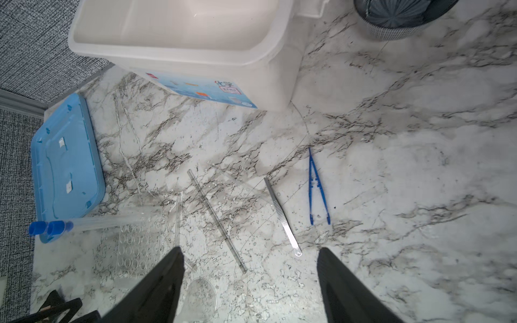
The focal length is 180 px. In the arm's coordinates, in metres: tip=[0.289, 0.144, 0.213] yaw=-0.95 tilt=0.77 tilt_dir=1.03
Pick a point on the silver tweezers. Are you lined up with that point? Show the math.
Silver tweezers: pixel (282, 216)
Where the gripper would land if it went straight down: (295, 219)
Gap right in the image ≈ -0.018 m
Gap up in the image ≈ 0.004 m
Image right, in the arm's axes = (cos(yaw), sin(yaw)) = (cos(-0.95), sin(-0.95)) = (0.582, -0.813)
Image up, in the arm's axes = (-sin(yaw), cos(yaw)) = (0.813, 0.582)
Move = gap right * image right + gap up * image up = -0.018 * (0.582, -0.813) + 0.004 * (0.813, 0.582) = (-0.007, 0.017) m
Target = tip + move = (0.289, 0.144) + (-0.007, 0.017) = (0.282, 0.161) m
Distance to move = sqrt((-0.007)^2 + 0.017^2) = 0.018 m
Lined up (within 0.02 m)? 0.018 < 0.02, so yes
